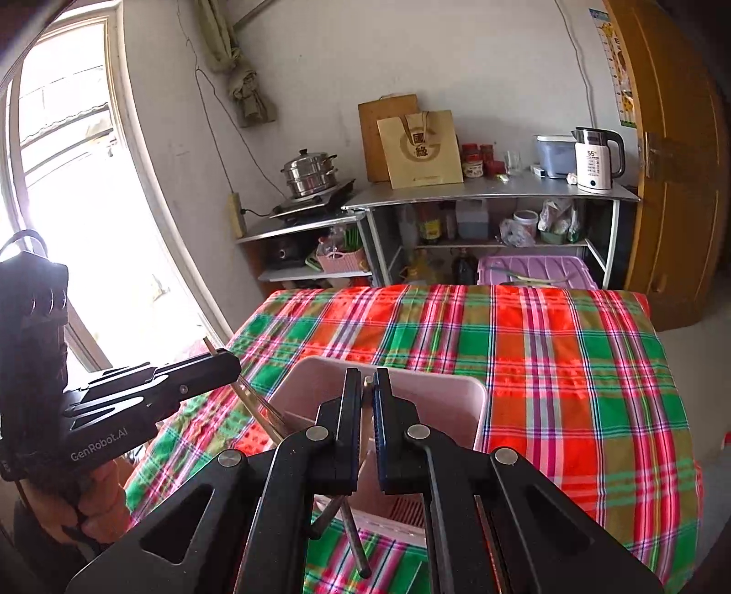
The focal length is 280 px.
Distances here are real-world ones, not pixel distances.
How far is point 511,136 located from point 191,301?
5.862 ft

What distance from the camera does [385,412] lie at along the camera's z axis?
89mm

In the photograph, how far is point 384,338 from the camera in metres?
0.427

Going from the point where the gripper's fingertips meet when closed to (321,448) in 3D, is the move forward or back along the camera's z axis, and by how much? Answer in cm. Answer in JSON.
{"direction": "back", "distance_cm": 5.6}

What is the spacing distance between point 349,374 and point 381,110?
142.7 centimetres

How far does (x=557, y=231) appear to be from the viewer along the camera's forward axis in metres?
1.066

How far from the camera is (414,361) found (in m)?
0.371

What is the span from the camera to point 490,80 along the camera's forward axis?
88.3 cm

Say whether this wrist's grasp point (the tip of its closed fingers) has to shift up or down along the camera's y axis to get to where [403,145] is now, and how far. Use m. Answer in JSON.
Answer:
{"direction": "up", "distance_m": 0.694}

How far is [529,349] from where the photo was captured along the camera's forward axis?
328 millimetres

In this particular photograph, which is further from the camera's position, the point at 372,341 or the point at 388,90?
the point at 388,90

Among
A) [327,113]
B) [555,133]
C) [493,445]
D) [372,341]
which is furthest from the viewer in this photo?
[327,113]

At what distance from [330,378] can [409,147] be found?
1.073m

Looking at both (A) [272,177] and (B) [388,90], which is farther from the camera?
(A) [272,177]

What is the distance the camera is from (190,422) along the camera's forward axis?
36.2cm

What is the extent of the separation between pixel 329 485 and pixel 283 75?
1783mm

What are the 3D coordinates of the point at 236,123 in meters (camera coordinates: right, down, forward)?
(-0.707, -1.025, 1.213)

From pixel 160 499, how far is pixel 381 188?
4.335ft

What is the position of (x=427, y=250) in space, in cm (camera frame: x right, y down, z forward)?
(33.9, -29.7, 144.2)

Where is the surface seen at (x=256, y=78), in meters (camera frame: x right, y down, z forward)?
(-0.626, -1.344, 1.160)

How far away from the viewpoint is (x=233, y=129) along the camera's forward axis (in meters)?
1.186

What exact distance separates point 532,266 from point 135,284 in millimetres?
3941

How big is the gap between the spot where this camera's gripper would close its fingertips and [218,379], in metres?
0.081

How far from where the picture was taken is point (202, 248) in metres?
1.170

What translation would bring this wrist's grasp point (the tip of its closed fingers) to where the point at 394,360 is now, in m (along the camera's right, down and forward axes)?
(0.041, 0.038, 0.253)

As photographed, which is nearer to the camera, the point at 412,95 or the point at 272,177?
the point at 412,95

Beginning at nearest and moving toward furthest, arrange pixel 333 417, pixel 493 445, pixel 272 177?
1. pixel 333 417
2. pixel 493 445
3. pixel 272 177
